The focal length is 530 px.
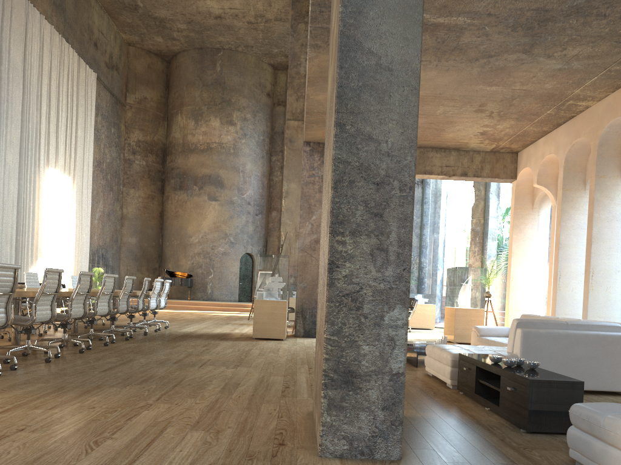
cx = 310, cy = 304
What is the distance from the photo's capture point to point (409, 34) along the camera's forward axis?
2.81 metres

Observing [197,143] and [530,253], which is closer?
[530,253]

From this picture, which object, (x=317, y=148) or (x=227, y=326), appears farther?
(x=227, y=326)

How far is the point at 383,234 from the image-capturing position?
2.83m

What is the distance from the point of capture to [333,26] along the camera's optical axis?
11.0 feet

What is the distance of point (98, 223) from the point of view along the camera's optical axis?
21.1 m

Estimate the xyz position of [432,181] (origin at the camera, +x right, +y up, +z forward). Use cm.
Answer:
(1089, 1094, 4749)

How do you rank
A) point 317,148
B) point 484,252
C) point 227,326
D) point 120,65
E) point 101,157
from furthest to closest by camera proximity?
point 484,252 → point 120,65 → point 101,157 → point 227,326 → point 317,148

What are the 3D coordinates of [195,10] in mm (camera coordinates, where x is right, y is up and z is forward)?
(-4420, 11320, 20497)

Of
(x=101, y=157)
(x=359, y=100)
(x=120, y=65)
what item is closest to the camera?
(x=359, y=100)

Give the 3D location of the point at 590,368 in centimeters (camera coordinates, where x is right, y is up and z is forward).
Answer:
(275, -63, 524)

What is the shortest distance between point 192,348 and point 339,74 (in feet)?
18.3

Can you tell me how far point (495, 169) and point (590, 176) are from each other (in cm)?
283

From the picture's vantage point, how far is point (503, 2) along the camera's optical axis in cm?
529

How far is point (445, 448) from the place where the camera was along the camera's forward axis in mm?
3120

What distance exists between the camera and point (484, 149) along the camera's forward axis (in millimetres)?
10445

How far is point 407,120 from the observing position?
282 cm

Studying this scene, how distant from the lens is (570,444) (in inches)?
114

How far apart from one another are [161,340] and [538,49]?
21.9 feet

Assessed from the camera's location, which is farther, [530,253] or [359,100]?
[530,253]

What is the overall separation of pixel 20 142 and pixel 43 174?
1.46 meters

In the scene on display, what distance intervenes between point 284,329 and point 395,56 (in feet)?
23.2

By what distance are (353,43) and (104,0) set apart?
70.7 ft
